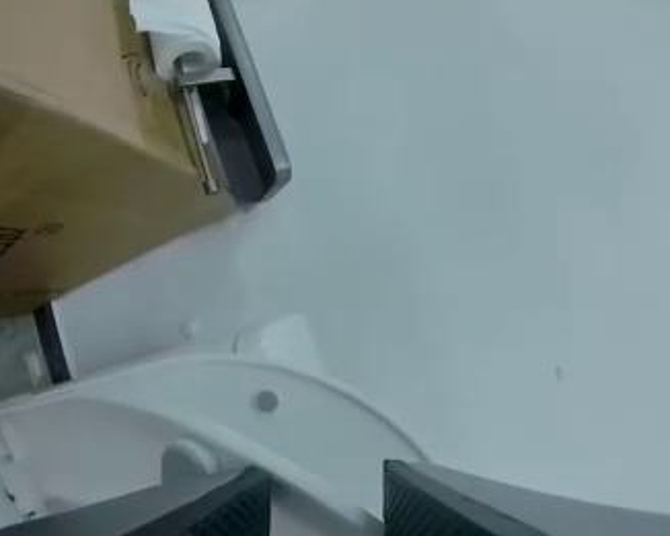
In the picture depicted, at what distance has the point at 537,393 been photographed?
41.3cm

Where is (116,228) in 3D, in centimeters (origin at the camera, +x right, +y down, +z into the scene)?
(-29.2, -6.0, 36.8)

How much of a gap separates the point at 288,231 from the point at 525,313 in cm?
37.6

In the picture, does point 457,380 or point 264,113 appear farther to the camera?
point 457,380

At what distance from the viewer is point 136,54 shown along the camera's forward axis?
0.264 meters

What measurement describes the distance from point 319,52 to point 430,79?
0.593 feet

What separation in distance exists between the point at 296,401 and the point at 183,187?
0.922 feet

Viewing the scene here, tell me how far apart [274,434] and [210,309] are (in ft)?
1.178

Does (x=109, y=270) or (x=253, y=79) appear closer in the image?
(x=253, y=79)

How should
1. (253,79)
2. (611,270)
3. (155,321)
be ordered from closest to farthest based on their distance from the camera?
(253,79), (611,270), (155,321)

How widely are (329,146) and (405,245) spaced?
18.6 centimetres

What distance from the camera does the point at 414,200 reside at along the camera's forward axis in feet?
1.464

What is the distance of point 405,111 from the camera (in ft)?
1.474

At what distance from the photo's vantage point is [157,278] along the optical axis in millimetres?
502

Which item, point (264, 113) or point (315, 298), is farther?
point (315, 298)

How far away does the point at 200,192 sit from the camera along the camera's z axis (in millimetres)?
363

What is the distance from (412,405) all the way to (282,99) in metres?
0.519

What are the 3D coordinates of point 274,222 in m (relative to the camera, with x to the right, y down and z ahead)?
(-0.092, -0.070, 0.472)

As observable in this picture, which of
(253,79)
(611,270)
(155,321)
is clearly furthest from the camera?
(155,321)

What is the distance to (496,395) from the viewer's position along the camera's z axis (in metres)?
0.421

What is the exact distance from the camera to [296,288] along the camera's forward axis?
466 mm

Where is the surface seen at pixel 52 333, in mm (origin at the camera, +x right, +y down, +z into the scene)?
(-627, 126, 533)

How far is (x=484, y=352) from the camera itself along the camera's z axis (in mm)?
427
